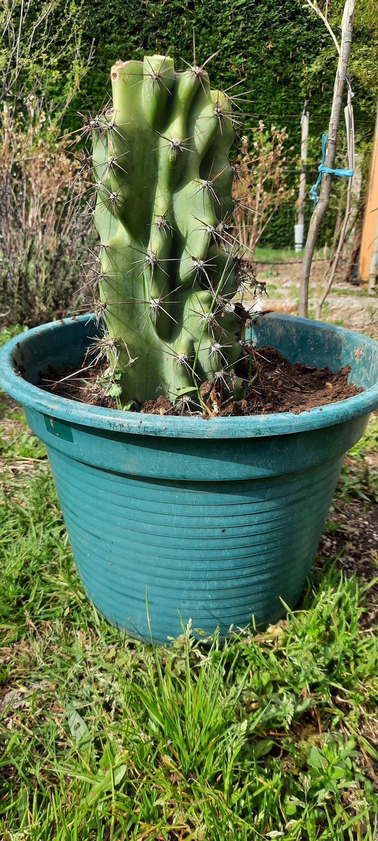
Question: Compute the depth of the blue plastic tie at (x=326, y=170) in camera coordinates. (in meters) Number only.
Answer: 1.97

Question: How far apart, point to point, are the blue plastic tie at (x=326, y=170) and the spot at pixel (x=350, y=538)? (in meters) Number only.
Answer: 1.18

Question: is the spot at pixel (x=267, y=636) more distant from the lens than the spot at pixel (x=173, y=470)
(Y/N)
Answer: Y

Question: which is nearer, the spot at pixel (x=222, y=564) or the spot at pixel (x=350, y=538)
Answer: spot at pixel (x=222, y=564)

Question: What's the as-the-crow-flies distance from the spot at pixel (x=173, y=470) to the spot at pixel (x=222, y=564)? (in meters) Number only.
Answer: 0.26

